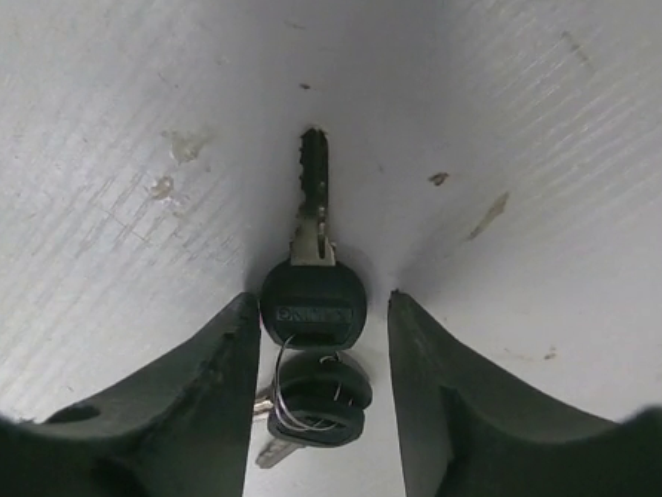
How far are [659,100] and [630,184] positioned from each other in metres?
0.020

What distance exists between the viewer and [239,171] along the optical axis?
4.85 inches

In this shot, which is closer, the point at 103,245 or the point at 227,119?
the point at 227,119

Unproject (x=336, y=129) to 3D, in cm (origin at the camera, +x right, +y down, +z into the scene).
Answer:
(0.1, -2.4, 11.6)

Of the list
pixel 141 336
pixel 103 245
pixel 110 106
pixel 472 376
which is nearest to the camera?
pixel 472 376

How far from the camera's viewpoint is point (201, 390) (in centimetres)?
8.5

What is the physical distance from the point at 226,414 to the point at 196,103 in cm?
5.9

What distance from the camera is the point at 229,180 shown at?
12.5 cm

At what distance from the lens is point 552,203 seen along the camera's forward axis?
12.9cm

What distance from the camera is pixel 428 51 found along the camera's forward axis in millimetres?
105

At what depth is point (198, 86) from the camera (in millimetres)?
110

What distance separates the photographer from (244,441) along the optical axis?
12.0cm

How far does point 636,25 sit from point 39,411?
19.4cm

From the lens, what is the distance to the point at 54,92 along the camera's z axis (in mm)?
111

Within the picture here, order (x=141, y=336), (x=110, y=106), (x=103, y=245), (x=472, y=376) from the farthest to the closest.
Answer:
(x=141, y=336), (x=103, y=245), (x=110, y=106), (x=472, y=376)

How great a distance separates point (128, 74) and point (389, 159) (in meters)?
0.054

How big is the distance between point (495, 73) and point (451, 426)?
68 millimetres

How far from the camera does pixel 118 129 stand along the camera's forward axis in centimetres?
11.7

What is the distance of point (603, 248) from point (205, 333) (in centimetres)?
9.4

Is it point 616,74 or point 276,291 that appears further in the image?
point 276,291

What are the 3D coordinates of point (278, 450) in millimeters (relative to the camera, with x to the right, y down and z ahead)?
(-18, 69, 199)

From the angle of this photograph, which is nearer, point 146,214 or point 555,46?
point 555,46

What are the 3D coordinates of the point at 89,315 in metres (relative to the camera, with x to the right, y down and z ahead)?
(-0.065, 0.018, 0.154)
